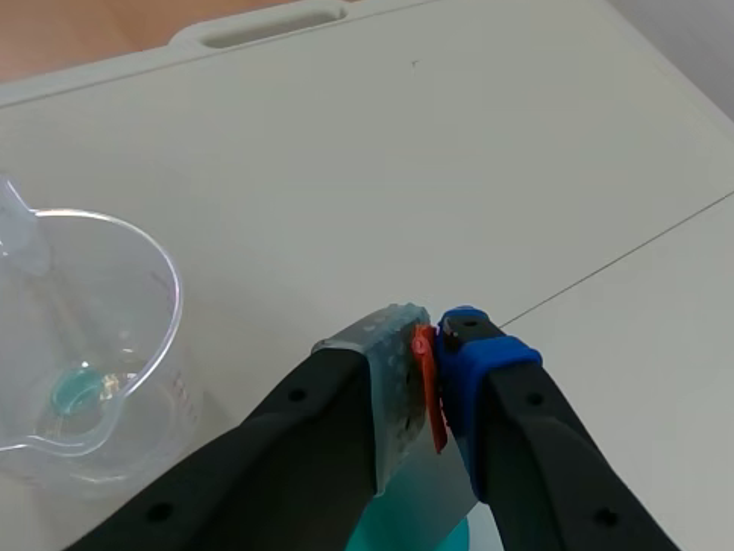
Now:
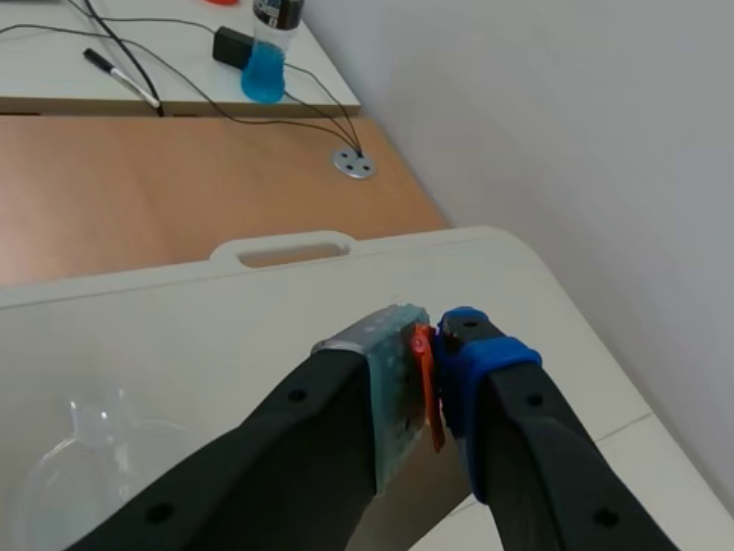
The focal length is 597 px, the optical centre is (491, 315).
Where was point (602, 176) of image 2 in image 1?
out of view
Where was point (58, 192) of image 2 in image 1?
[26, 43]
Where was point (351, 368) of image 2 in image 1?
on the gripper
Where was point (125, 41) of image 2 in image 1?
out of view
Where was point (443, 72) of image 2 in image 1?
out of view
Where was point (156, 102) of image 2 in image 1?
out of view
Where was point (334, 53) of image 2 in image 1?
out of view
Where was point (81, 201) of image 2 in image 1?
[54, 50]
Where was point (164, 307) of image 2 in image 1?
[109, 108]
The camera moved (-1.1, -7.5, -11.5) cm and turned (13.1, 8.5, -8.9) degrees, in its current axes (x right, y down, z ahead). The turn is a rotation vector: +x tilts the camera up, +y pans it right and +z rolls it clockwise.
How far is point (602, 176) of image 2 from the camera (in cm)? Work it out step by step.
Same point in image 1: out of view, so can't triangulate
Depth ≈ 74.6 cm
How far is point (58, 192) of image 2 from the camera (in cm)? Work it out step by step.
Same point in image 1: (26, 43)
Lens distortion: too large to triangulate
Depth ≈ 69.9 cm
